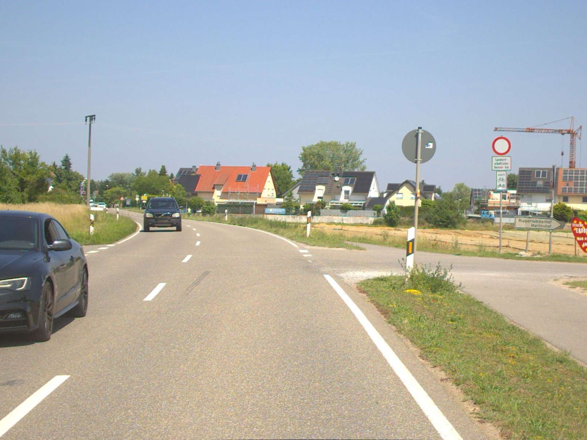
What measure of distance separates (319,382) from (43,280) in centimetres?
436

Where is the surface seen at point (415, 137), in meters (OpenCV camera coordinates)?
(2.12, -1.43, 21.82)

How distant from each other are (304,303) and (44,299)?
5.30 meters

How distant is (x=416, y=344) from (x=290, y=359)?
199 centimetres

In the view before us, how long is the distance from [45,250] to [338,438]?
7.54 metres

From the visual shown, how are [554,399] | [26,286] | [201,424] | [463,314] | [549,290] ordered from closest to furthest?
1. [201,424]
2. [554,399]
3. [26,286]
4. [463,314]
5. [549,290]

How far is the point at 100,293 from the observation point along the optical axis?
1658cm

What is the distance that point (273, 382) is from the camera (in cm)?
1053

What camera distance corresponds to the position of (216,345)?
13.0 meters

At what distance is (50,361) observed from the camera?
11830 millimetres

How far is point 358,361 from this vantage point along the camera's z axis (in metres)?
11.9

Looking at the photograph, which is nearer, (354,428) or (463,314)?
(354,428)

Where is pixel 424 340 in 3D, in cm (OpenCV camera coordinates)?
(141, 128, 1350)

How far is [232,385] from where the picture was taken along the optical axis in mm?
10350

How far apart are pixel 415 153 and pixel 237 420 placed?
1361 centimetres

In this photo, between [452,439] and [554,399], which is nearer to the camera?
[452,439]

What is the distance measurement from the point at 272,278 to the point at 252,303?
18.8 ft

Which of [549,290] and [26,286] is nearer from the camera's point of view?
[26,286]

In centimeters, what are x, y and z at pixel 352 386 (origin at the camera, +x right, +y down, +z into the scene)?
(49, 137, 1039)

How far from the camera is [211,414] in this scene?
8922 mm

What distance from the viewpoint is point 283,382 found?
10417 mm

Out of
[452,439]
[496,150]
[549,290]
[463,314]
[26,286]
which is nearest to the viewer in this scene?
[452,439]

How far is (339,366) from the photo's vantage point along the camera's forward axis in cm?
1151
